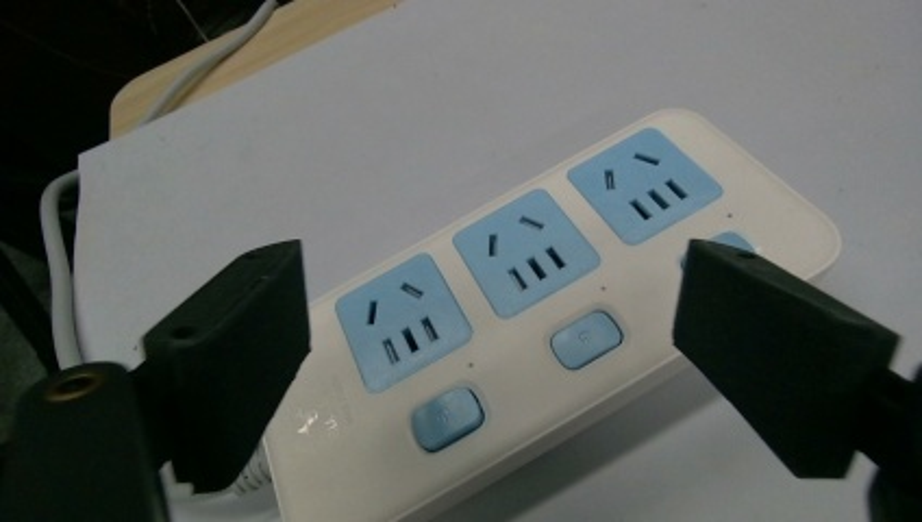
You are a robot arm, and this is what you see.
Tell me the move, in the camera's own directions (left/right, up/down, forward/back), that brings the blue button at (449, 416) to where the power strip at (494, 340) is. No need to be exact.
1 cm right, 2 cm up, 1 cm forward

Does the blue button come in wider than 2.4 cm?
no

